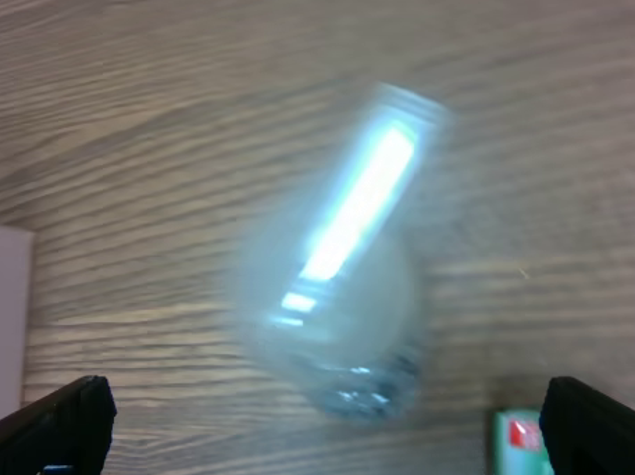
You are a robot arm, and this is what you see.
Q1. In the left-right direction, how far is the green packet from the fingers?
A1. Right 9.3 centimetres.

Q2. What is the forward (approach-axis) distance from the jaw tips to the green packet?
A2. About 7.3 centimetres.

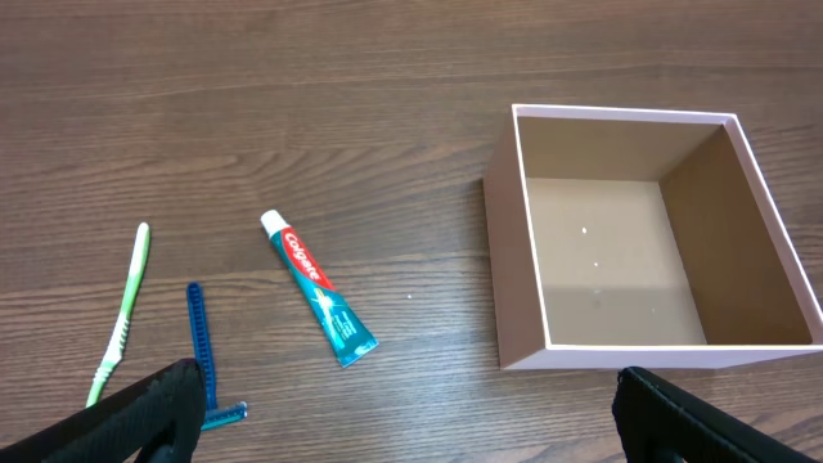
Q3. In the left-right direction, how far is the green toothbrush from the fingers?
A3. Left 22.8 centimetres.

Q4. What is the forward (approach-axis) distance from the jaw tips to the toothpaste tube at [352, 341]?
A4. About 18.3 centimetres.

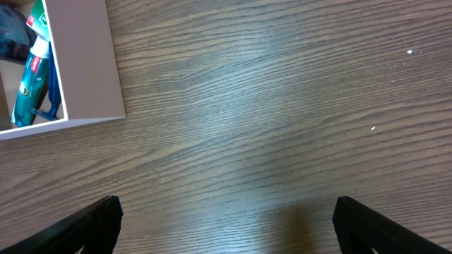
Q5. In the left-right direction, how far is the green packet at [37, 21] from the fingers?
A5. Left 23.9 centimetres.

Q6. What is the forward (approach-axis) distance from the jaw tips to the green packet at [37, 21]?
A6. About 24.3 centimetres.

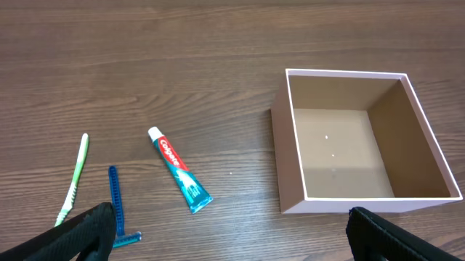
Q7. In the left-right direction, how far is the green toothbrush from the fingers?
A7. Left 22.9 centimetres.

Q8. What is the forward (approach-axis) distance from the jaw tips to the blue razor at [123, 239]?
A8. About 14.3 centimetres.

